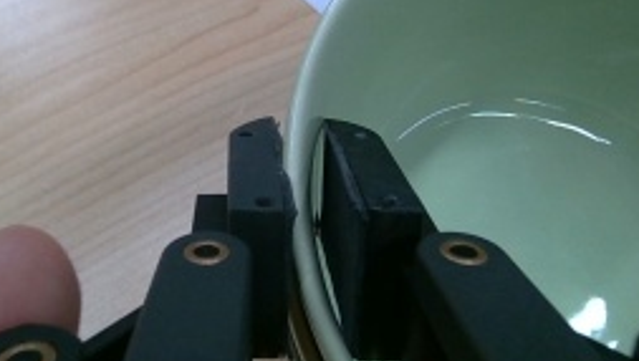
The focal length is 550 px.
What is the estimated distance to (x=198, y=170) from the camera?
7.88 inches

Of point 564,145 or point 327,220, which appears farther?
point 564,145

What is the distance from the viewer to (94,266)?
173mm

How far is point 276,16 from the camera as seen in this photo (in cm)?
25.4

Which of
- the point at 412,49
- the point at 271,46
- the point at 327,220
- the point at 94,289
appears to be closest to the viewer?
the point at 327,220

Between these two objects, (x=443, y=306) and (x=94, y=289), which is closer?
(x=443, y=306)

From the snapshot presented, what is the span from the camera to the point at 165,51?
22.8 centimetres

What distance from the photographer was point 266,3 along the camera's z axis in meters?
0.258

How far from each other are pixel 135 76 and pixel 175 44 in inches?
1.02

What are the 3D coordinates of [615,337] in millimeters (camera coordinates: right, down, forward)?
(80, 42, 164)

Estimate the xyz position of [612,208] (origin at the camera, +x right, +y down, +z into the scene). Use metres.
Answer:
(0.087, 0.008, 0.176)

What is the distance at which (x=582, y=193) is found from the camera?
177mm

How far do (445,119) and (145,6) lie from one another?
0.490 feet

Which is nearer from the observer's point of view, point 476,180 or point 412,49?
point 412,49

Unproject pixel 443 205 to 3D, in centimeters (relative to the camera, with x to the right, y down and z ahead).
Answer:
(3.7, 0.7, 17.2)

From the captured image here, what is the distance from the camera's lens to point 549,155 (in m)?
0.177

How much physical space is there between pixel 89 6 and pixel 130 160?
0.087 m

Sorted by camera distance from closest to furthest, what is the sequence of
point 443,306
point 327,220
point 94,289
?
1. point 443,306
2. point 327,220
3. point 94,289

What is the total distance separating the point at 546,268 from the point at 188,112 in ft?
0.446

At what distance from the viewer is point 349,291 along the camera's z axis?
81 millimetres

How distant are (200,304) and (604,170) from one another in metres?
0.153

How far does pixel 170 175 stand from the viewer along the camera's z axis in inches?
7.72
